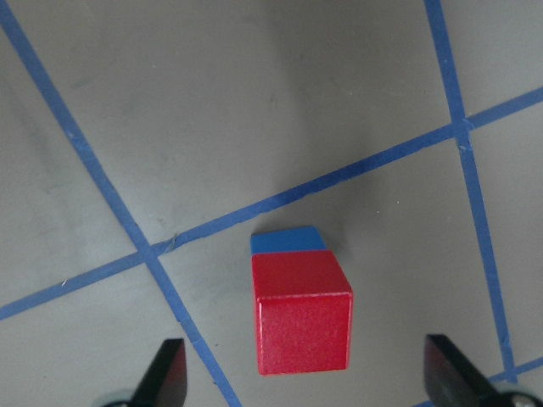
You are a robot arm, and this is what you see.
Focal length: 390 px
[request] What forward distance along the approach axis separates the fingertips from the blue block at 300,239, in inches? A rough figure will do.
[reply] ~4 inches
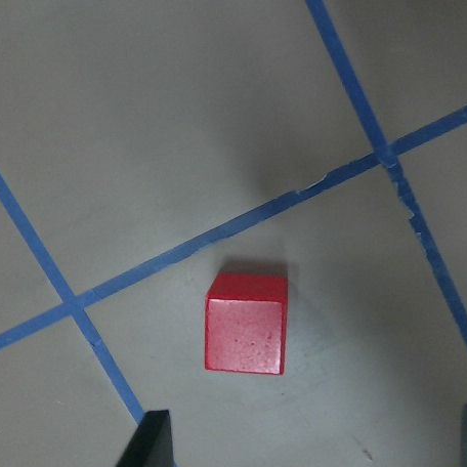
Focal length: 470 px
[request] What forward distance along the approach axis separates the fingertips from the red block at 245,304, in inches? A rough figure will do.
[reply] ~5 inches
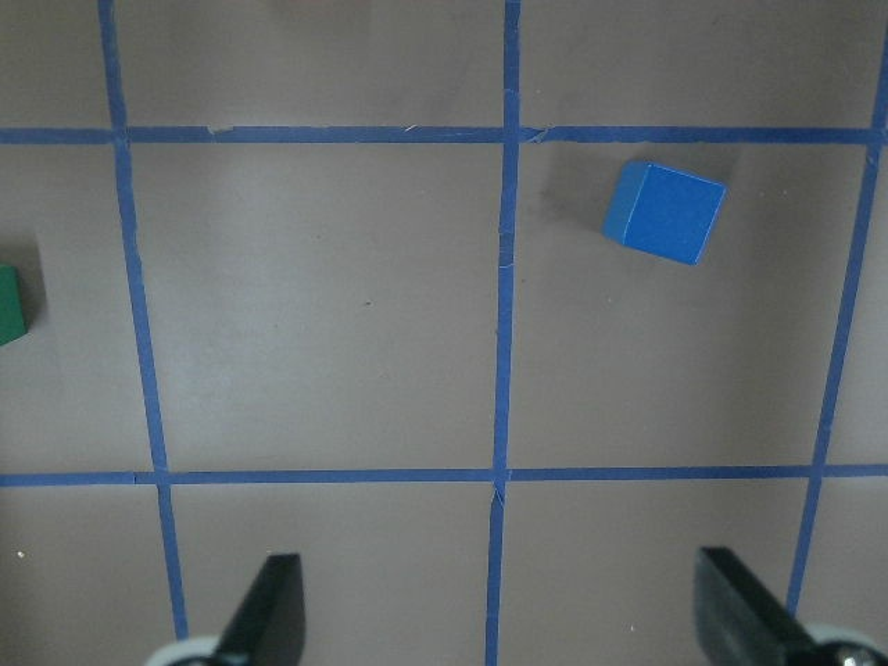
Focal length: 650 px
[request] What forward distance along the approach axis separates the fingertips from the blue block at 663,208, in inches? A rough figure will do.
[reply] ~9 inches
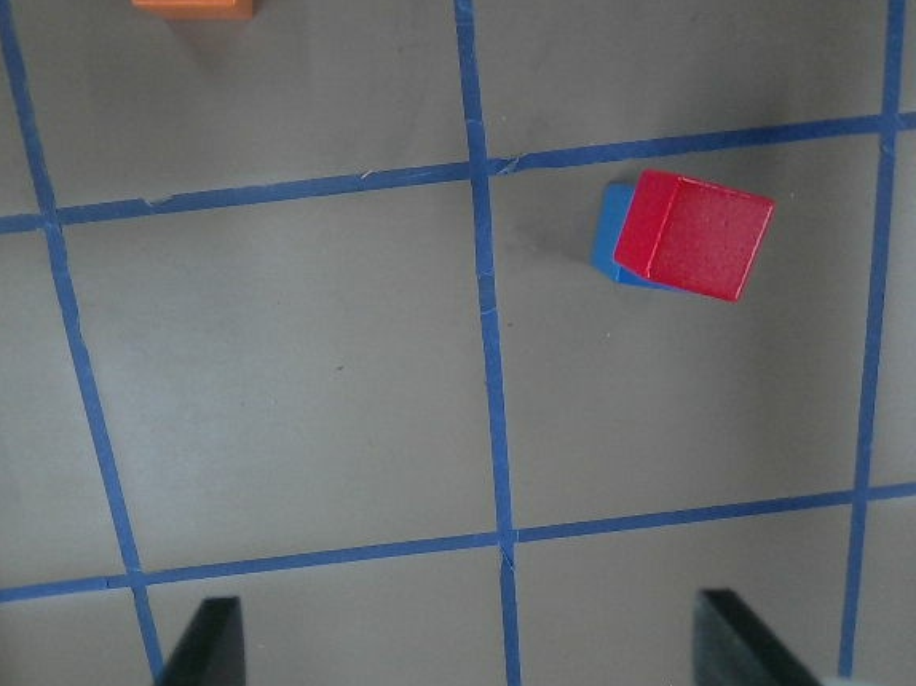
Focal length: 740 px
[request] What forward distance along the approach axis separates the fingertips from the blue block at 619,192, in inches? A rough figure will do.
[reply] ~10 inches
